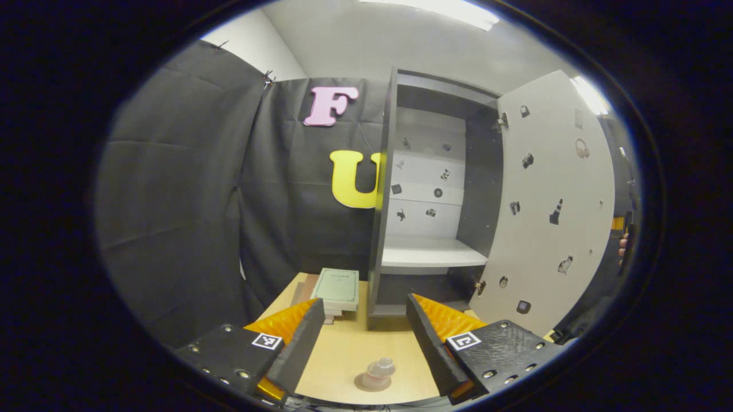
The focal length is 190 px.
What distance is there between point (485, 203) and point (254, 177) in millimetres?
1075

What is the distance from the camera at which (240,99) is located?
26.53 inches

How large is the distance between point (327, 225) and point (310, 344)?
810mm

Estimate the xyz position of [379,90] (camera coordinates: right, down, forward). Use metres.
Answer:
(0.085, -0.808, 0.874)

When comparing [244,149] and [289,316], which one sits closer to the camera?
[289,316]

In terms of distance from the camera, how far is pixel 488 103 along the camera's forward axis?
1.357 feet

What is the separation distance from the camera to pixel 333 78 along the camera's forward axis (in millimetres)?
856

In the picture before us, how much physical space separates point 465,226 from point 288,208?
0.836 m

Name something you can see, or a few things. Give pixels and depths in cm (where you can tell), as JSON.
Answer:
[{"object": "green book", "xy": [337, 285], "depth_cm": 66.6}, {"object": "wooden table", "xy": [350, 352]}, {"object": "round coaster", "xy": [369, 382]}, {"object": "cabinet", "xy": [426, 194], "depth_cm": 73.0}]

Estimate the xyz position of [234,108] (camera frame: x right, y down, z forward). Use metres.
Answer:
(-0.716, -0.629, 0.651)

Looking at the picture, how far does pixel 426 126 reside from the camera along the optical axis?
695 mm

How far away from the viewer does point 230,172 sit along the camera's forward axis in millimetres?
735

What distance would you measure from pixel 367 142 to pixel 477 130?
1.808ft

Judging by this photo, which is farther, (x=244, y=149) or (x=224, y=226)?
(x=244, y=149)

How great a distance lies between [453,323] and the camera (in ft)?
0.286

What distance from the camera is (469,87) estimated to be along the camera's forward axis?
15.81 inches

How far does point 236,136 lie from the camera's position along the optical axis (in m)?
0.726

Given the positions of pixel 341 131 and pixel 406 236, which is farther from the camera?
pixel 341 131
